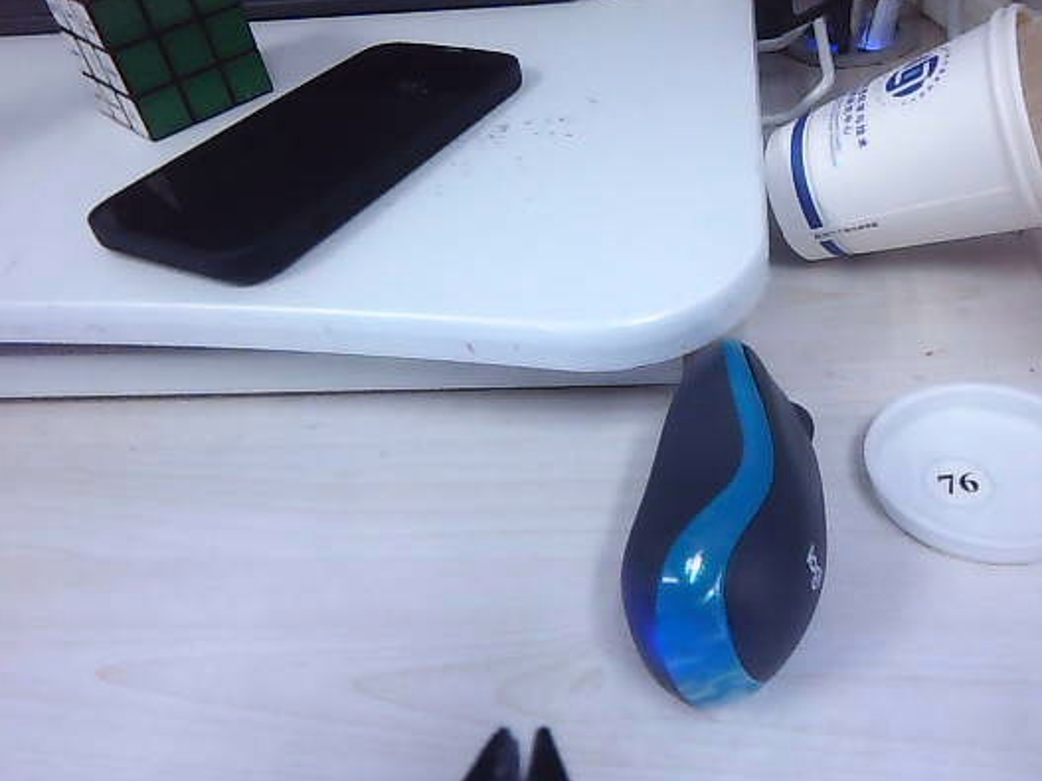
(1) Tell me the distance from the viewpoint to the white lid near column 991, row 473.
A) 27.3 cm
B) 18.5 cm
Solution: A
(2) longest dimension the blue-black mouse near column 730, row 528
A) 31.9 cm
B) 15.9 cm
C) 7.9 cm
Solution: C
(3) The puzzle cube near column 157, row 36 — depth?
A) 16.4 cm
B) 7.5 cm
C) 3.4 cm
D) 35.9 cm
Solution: D
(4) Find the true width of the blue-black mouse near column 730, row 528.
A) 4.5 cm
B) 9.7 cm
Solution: A
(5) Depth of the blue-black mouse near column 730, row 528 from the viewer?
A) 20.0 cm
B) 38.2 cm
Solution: A
